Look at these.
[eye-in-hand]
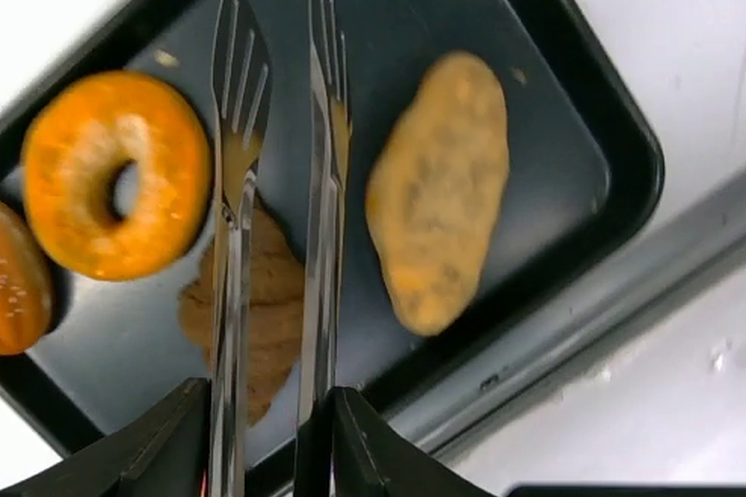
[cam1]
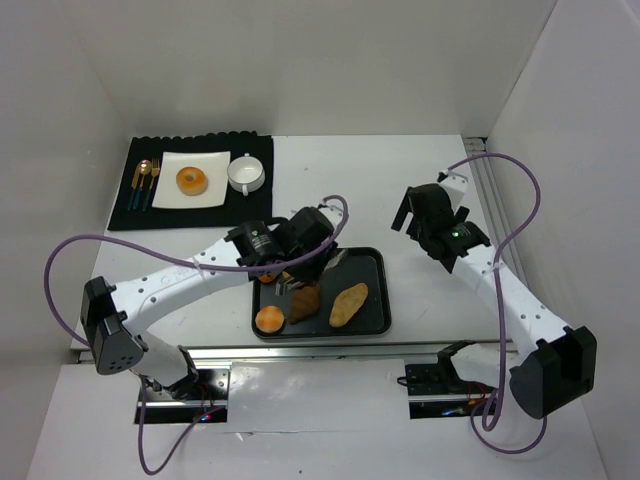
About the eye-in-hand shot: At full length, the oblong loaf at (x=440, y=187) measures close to 0.13 m.
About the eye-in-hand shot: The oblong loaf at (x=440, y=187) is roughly 0.06 m across.
